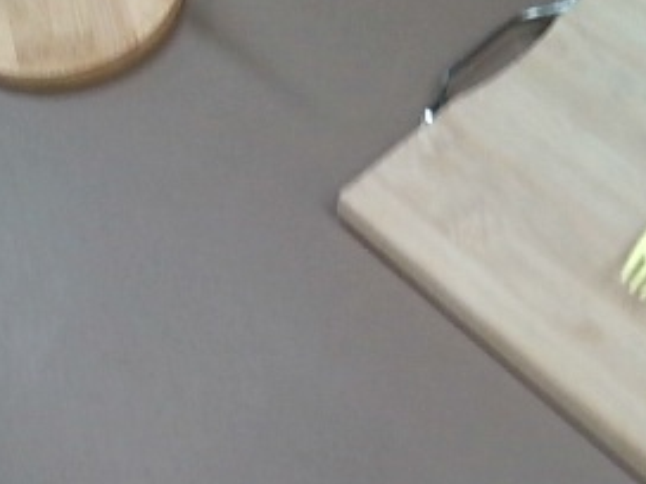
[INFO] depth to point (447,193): 42.8 cm.
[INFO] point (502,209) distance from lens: 42.4 cm.
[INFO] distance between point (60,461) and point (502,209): 22.2 cm.
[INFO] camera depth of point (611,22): 48.5 cm.
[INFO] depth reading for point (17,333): 40.2 cm.
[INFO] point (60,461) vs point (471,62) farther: Point (471,62).
